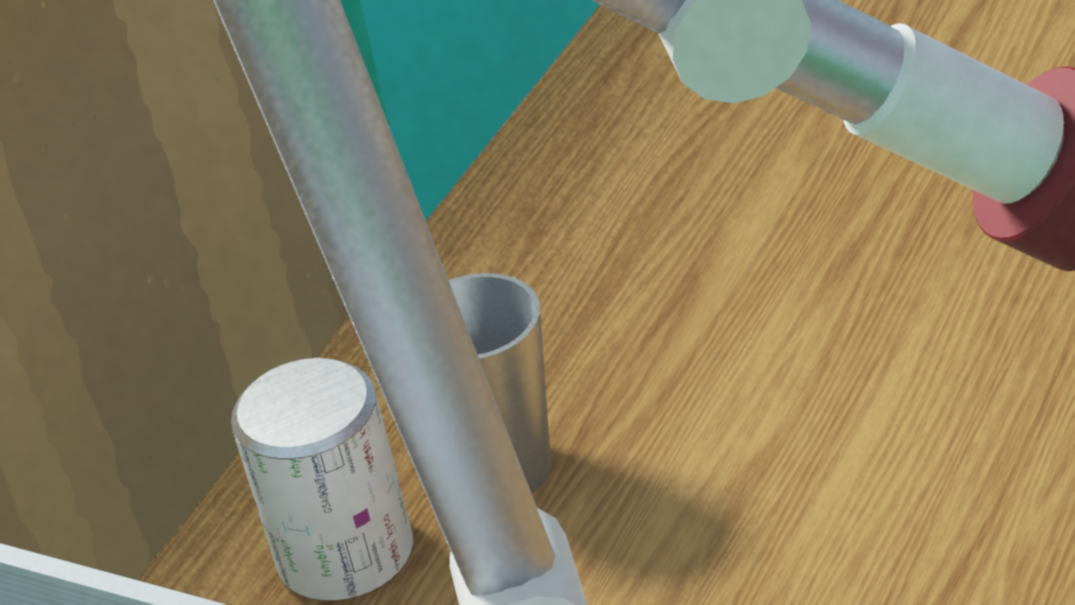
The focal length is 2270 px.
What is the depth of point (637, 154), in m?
1.454
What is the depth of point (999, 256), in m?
1.320
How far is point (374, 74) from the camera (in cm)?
183.5
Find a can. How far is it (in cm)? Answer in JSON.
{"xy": [323, 478], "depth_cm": 112.6}
